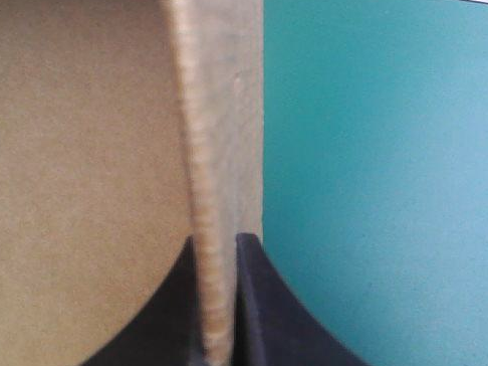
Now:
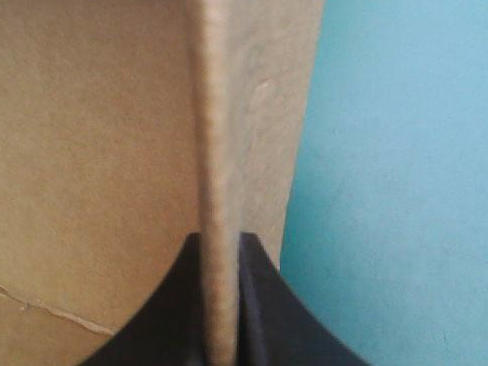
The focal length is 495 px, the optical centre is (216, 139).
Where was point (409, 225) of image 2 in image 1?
[420, 325]
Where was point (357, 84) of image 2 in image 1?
[379, 191]
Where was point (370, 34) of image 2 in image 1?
[392, 148]
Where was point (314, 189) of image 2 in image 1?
[335, 283]
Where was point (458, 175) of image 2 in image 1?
[469, 281]
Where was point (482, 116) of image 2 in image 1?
out of view
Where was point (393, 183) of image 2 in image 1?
[407, 283]
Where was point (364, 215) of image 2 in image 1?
[379, 312]
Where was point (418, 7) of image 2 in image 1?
[436, 126]
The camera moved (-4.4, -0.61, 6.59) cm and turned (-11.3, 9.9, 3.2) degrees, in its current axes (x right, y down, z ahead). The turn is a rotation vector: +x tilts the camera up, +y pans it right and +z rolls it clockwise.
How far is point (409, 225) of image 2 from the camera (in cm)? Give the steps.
In image 1: (420, 325)
Lens distortion: small
Corrected for the turn = (420, 325) rotated by (11.3, -9.9, -3.2) degrees = (325, 205)
Shift in x = 325 - 409 = -84 px
Pixels from centre = 325 - 216 = 109 px
Depth = (focal length * move right - pixels from centre * move ahead) / shift = (495 * (-4.4) - 109 * 6.59) / (-84) = (-2178 - 718.31) / (-84) = -2896.31 / (-84) = 34.5 cm
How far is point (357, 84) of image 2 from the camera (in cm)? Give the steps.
In image 1: (379, 191)
Lens distortion: small
Corrected for the turn = (379, 191) rotated by (11.3, -9.9, -3.2) degrees = (288, 86)
Shift in x = 288 - 357 = -69 px
Pixels from centre = 288 - 216 = 72 px
Depth = (focal length * move right - pixels from centre * move ahead) / shift = (495 * (-4.4) - 72 * 6.59) / (-69) = (-2178 - 474.48) / (-69) = -2652.48 / (-69) = 38.4 cm
